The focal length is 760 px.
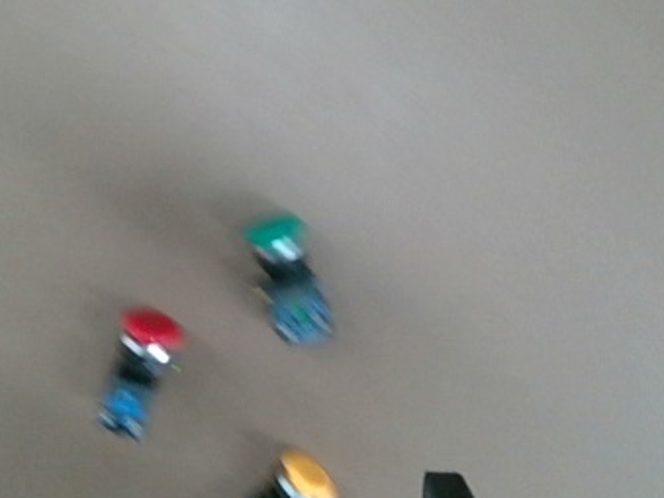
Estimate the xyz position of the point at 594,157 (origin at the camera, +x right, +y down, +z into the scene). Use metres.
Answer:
(0.170, -0.060, 0.512)

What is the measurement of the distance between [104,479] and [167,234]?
18.2 cm

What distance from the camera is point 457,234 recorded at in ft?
1.69

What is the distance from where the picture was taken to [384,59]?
486 mm

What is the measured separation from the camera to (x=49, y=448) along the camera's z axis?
519 millimetres

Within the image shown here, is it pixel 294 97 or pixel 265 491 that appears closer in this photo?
pixel 294 97

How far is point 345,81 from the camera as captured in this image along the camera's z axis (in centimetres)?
48.6

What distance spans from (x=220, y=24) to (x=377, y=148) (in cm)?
12.8

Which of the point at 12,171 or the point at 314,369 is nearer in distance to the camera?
the point at 12,171

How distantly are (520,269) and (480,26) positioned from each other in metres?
0.16

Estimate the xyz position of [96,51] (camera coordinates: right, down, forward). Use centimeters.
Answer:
(-15.0, -12.6, 46.7)

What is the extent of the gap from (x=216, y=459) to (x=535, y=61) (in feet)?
1.12

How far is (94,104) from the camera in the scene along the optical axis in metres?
0.47

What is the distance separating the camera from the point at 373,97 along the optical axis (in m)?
0.49

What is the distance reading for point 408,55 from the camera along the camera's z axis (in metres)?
0.49

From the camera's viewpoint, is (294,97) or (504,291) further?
(504,291)

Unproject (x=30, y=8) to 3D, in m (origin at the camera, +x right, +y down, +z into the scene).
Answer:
(-0.191, -0.152, 0.457)

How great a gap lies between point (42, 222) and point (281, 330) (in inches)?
6.81

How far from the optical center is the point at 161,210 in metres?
0.49

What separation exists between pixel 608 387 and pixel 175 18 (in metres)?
0.38

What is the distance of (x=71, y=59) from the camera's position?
46.6 centimetres
